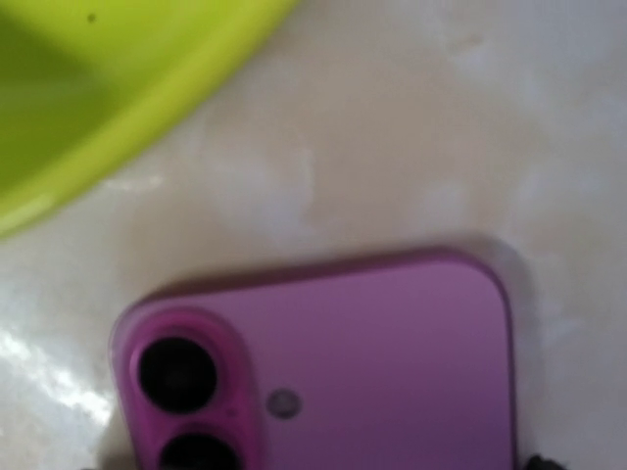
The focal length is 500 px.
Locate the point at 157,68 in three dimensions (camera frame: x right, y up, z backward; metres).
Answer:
(-0.023, 0.026, -0.072)

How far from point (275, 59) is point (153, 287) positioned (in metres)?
0.046

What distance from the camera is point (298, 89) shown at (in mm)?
84

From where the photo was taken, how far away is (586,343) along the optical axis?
9.0 cm

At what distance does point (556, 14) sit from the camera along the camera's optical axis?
82 millimetres

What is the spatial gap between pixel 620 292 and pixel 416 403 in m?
0.047

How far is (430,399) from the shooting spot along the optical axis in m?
0.083

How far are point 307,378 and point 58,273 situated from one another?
5.0 centimetres

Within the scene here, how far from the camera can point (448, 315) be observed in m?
0.081

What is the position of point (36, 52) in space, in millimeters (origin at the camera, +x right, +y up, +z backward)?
(-46, 31, -75)

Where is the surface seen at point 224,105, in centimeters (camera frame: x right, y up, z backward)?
(-1.5, 2.3, -8.5)

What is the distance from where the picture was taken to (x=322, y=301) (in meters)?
0.082

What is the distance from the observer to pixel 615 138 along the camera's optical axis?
0.279 feet

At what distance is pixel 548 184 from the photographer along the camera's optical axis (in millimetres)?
86

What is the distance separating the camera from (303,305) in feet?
0.268

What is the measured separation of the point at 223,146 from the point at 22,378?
6.3 cm

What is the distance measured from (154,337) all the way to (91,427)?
3.2cm

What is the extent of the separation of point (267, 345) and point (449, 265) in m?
0.033
